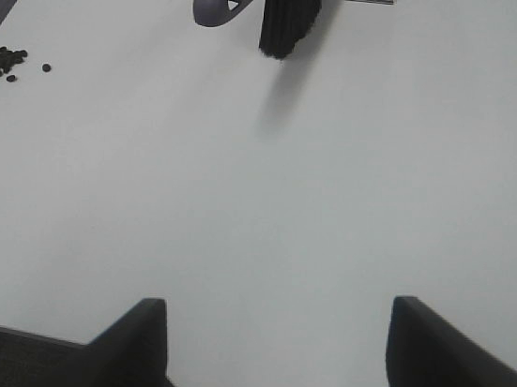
In its own frame, the gripper should go toward the brush at column 282, row 22 by 15 mm right and 79 mm up.
From where the picture was taken, the brush at column 282, row 22 is about 492 mm away.
